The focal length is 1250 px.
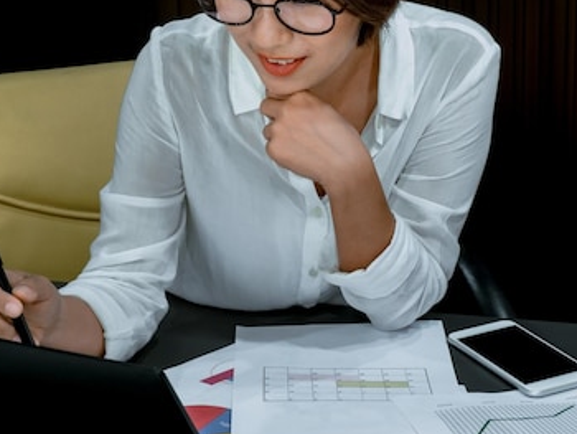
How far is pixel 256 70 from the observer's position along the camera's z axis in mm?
1458

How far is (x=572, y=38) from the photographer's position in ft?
10.1

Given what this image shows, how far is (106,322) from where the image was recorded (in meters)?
1.42

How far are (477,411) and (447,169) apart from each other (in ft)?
1.47

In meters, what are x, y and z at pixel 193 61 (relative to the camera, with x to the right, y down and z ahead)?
(-0.12, -0.20, 1.62)

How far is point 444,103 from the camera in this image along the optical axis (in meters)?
1.63

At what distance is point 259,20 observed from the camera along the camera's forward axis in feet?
4.40

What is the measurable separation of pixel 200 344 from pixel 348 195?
0.24 metres

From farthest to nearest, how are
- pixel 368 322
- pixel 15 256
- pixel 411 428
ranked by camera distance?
1. pixel 15 256
2. pixel 368 322
3. pixel 411 428

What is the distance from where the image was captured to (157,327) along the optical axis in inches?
59.1

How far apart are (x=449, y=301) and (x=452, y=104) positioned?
0.37 meters

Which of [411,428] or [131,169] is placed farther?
[131,169]

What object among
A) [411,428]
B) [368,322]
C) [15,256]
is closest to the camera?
[411,428]

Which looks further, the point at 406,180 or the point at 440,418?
the point at 406,180

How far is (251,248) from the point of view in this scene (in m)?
1.63

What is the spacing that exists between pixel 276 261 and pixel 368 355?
26 cm

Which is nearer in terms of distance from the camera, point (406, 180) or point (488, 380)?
point (488, 380)

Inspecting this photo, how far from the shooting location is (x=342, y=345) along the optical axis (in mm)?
1435

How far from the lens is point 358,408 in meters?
1.28

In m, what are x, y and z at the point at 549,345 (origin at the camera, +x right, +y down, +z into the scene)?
(0.29, 0.14, 1.40)

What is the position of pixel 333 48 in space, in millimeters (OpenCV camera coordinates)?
(51, -188, 1396)

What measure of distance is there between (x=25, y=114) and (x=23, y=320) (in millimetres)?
649

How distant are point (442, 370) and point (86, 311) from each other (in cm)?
40
